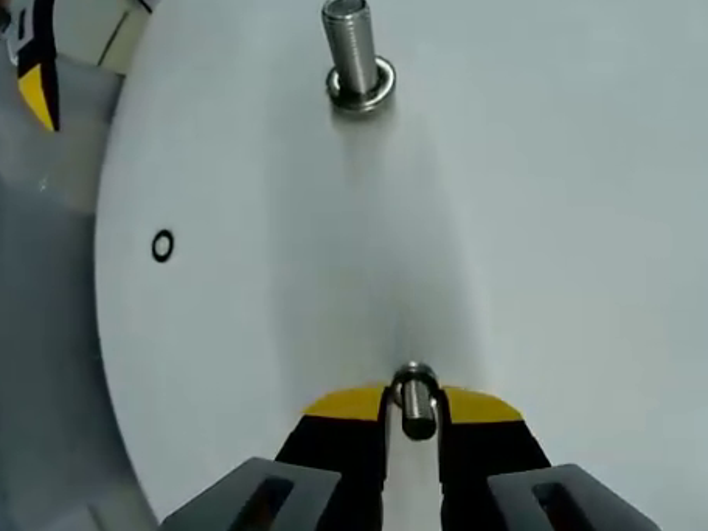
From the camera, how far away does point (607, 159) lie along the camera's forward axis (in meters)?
0.136

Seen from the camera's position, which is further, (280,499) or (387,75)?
(387,75)

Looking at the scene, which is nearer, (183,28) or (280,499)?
(280,499)

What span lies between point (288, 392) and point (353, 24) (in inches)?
6.28

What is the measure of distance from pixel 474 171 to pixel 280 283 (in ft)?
0.353

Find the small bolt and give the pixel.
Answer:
(416, 399)

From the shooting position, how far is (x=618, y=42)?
0.144m

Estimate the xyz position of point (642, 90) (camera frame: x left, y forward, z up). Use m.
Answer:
(-0.194, 0.136, 0.120)

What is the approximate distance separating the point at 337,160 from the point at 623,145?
16.7cm

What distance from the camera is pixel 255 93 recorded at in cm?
17.5

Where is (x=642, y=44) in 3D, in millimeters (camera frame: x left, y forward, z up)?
(-224, 140, 179)

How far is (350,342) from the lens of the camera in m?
0.145

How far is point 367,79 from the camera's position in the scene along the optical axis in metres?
0.134

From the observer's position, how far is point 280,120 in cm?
16.9

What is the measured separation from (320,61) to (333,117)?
46mm

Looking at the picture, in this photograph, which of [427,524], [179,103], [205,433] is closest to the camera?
[427,524]

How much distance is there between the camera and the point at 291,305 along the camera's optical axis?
15.2cm

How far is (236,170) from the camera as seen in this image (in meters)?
0.168
